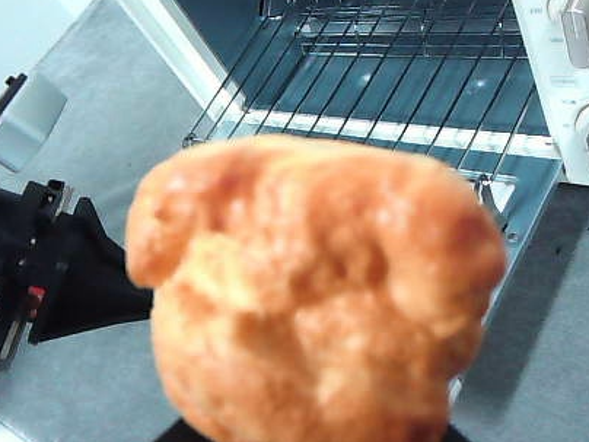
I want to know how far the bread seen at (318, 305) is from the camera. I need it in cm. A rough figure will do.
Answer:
Around 8 centimeters.
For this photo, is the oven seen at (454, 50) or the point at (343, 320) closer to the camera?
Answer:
The point at (343, 320), by the look of it.
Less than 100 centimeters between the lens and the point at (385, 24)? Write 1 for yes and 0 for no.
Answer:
1
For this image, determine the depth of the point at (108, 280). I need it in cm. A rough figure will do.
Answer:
Approximately 36 centimeters.
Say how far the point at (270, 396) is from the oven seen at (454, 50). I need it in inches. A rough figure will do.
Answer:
19 inches
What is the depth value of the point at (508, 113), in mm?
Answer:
454 millimeters or so.
